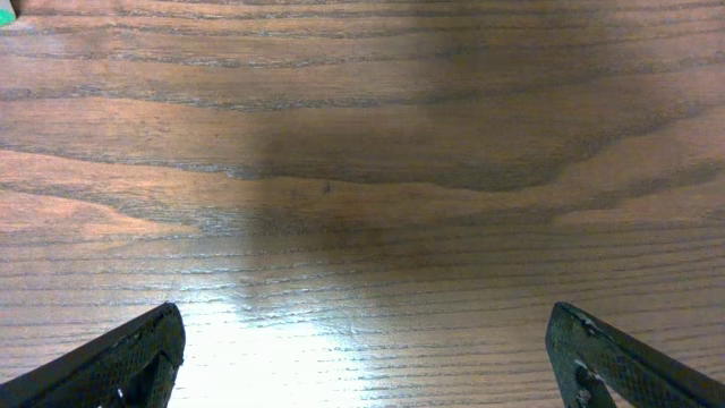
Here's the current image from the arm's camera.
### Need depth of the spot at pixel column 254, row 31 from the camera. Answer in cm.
Approximately 14.2 cm.

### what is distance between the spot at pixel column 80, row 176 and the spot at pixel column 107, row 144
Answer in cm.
Approximately 1.5 cm.

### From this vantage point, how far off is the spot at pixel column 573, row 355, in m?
Approximately 0.085 m.

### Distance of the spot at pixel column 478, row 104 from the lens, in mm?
Approximately 145 mm.

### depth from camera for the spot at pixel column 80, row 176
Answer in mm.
Approximately 137 mm.

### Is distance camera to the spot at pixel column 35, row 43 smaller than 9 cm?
No.

